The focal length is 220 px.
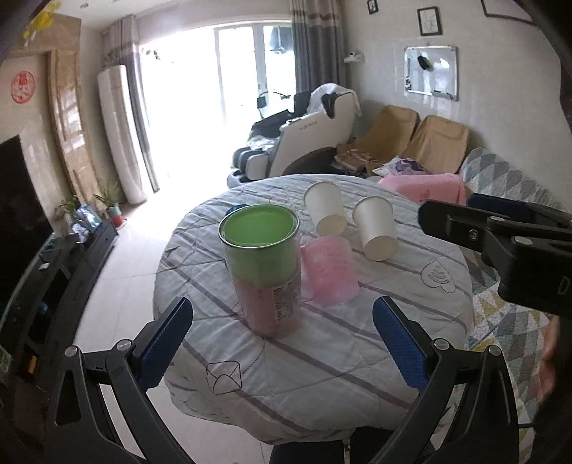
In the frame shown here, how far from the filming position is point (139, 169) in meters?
2.076

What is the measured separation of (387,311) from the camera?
91 mm

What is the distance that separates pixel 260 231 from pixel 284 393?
0.161 metres

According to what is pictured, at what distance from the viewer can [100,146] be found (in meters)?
1.678

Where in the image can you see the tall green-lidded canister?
(262, 267)

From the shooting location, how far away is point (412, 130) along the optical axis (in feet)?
4.662

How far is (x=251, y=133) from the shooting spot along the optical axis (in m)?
2.085

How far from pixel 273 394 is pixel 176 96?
3231mm

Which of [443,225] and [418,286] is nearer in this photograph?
[443,225]

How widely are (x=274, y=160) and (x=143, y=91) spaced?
1980mm

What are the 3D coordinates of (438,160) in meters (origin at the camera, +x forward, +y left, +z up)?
(1.180, -1.088, 0.514)

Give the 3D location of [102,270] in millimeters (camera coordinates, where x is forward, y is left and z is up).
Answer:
(1299, 1413, -283)

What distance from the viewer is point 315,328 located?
23.2 cm

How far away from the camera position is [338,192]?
384 mm

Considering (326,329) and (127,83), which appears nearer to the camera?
(326,329)

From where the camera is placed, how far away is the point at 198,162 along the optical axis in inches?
114.57

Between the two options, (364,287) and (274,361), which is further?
(364,287)

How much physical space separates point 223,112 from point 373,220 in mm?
2727
